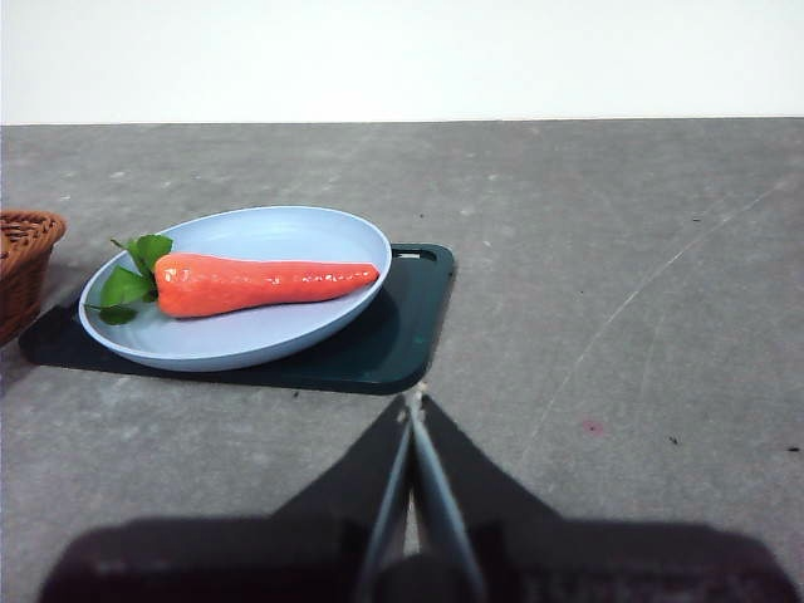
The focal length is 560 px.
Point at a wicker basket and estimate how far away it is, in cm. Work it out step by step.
Location: (32, 233)
Endpoints: (33, 211), (33, 319)
Size in the image = 319 − 211 = 108 px
True size ≈ 7.6 cm
Distance from the camera = focal length × true size / size in the image = 560 × 7.6 / 108 = 39.4 cm
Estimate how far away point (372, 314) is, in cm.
37.0
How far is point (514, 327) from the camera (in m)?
0.359
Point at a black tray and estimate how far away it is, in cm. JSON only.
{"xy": [378, 354], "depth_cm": 33.3}
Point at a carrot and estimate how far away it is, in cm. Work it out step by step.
Location: (199, 285)
Endpoints: (157, 285), (367, 285)
Size in the image = 367 − 157 = 210 px
True size ≈ 12.9 cm
Distance from the camera = focal length × true size / size in the image = 560 × 12.9 / 210 = 34.4 cm
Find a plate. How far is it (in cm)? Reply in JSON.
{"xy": [152, 342], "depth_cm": 35.4}
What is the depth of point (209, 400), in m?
0.320
